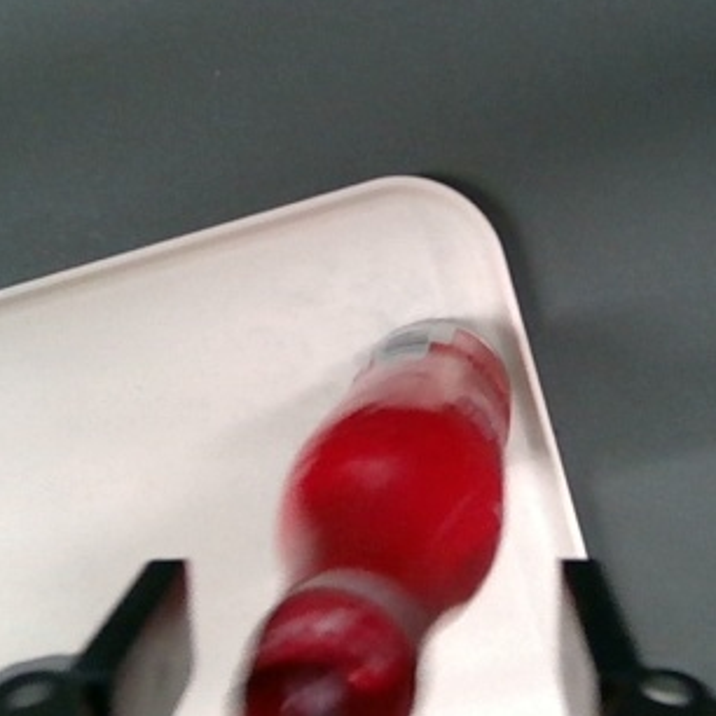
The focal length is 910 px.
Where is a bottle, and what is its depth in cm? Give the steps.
Location: (389, 532)
Edge pixels: (282, 538), (481, 580)
Span in pixels = sqrt((481 - 282)^2 + (580 - 538)^2) = 203 px
Physical span: about 4.3 cm
Depth = focal length * physical span / span in pixels = 910 * 4.3 / 203 = 19.3 cm
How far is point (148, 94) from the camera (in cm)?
30.4
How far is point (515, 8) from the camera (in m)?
0.30
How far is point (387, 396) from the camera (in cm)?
21.7
